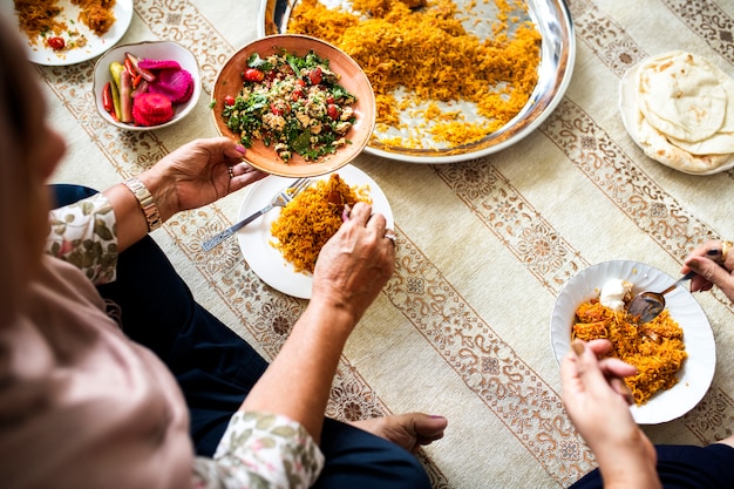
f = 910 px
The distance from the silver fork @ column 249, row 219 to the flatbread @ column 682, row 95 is 0.70 m.
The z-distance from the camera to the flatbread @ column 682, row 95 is 1.43 m.
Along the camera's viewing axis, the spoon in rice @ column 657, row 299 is 1.29 m out.
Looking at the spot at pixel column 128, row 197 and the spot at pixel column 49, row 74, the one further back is the spot at pixel column 49, row 74.
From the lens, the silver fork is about 1.35 m away.
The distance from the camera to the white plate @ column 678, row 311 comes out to 1.31 m.
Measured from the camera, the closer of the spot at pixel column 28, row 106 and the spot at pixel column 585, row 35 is the spot at pixel column 28, row 106.
